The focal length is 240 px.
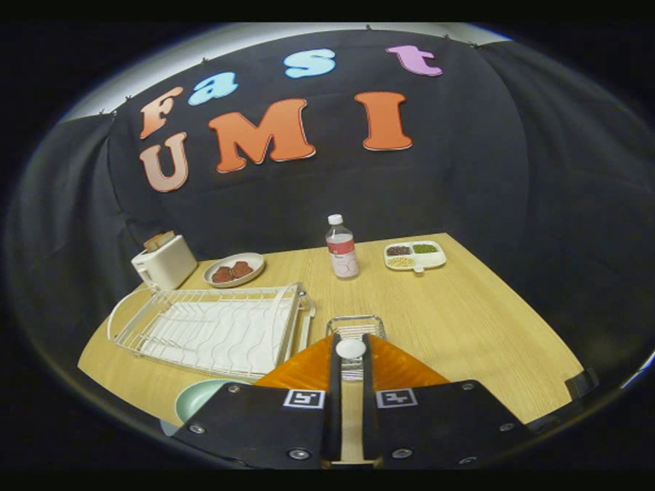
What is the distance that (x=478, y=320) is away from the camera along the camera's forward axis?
36.8 centimetres

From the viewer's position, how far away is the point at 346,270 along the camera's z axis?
1.830 ft

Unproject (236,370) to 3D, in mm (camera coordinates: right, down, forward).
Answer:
(-168, 251, 351)

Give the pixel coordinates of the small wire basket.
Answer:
[355, 325]

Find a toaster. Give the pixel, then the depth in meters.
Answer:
(164, 263), 0.616 meters

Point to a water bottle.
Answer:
[342,248]

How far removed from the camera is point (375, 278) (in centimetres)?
56.5

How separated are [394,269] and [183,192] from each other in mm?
819

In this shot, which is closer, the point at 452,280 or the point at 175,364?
the point at 175,364

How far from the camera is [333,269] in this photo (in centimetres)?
57.8

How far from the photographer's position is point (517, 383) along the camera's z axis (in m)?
0.21

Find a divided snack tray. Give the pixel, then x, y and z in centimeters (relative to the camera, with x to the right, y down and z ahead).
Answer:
(414,255), at (23.0, 2.9, 60.2)

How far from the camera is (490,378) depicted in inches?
9.47

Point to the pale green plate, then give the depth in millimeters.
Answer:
(197, 397), 268 millimeters

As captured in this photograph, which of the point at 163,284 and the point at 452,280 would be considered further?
the point at 163,284

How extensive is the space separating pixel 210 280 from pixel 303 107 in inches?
26.14

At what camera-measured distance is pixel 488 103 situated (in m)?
0.51

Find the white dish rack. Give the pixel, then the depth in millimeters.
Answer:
[213,330], 459 millimeters

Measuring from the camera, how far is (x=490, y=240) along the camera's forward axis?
0.72 m

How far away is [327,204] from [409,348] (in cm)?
55.4

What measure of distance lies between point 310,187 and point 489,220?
62.0cm

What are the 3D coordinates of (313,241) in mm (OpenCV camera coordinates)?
(-47, -16, 824)
